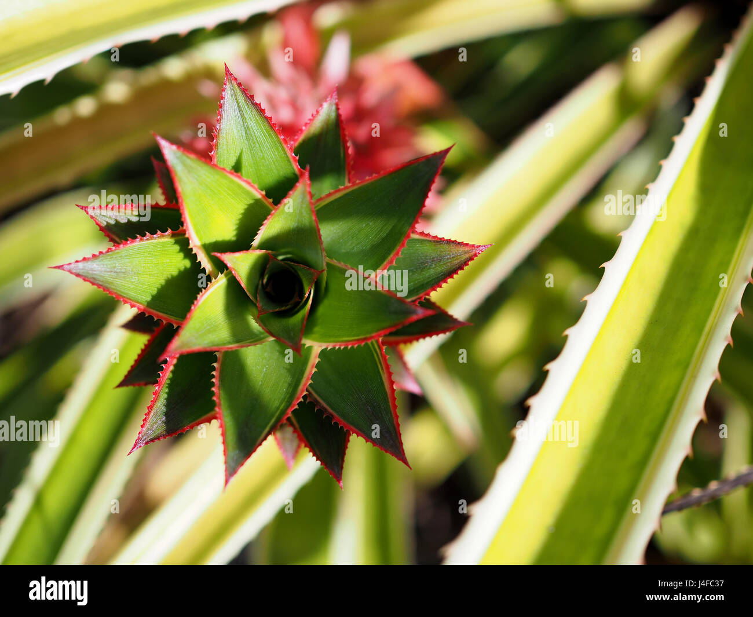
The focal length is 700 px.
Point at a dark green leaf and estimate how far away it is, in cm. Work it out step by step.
Pixel: (256, 395)
Opposite edges: (225, 476), (284, 345)
Span in pixels = sqrt((284 - 225)^2 + (476 - 345)^2) = 144 px
True span ≈ 4.0 cm
Depth = focal length * true span / span in pixels = 700 * 4.0 / 144 = 19.4 cm
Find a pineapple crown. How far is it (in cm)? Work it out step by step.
Pixel: (276, 287)
Opposite edges: (227, 70), (336, 479)
Span in pixels = sqrt((336 - 227)^2 + (479 - 70)^2) = 423 px
True span ≈ 12.2 cm
Depth = focal length * true span / span in pixels = 700 * 12.2 / 423 = 20.2 cm
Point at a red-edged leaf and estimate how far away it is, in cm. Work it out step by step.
Pixel: (145, 275)
Opposite edges: (55, 266), (200, 281)
Span in pixels = sqrt((200 - 55)^2 + (281 - 266)^2) = 146 px
True span ≈ 4.1 cm
Depth = focal length * true span / span in pixels = 700 * 4.1 / 146 = 19.7 cm
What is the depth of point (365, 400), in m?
0.20
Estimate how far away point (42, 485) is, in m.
0.29
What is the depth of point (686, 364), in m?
0.23
